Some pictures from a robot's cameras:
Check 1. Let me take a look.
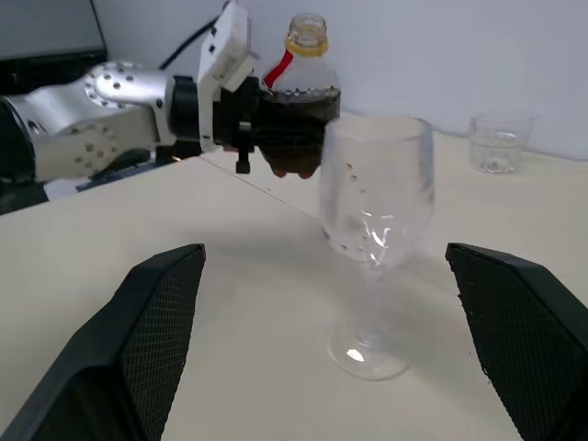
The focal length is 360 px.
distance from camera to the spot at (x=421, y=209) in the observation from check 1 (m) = 0.199
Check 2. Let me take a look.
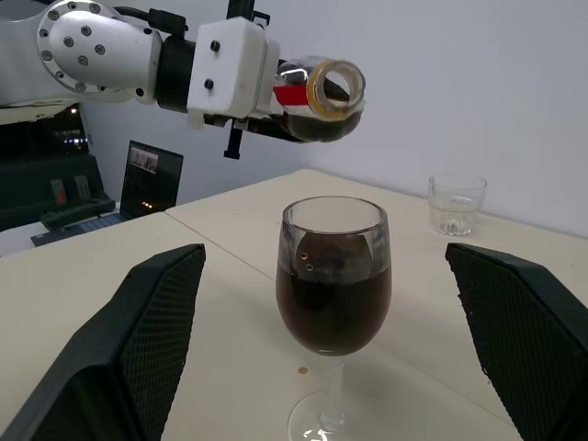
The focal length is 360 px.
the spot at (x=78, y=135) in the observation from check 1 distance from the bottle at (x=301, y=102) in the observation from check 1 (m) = 0.170
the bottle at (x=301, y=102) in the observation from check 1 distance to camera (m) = 0.276
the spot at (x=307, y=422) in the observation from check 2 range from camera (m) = 0.267
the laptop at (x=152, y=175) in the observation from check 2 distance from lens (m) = 0.948
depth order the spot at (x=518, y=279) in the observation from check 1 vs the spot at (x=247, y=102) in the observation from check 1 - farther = spot at (x=247, y=102) in the observation from check 1
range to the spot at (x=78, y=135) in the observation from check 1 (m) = 0.267
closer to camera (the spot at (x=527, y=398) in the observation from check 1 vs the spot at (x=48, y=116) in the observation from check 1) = spot at (x=527, y=398) in the observation from check 1
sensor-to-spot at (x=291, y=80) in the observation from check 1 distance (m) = 0.266
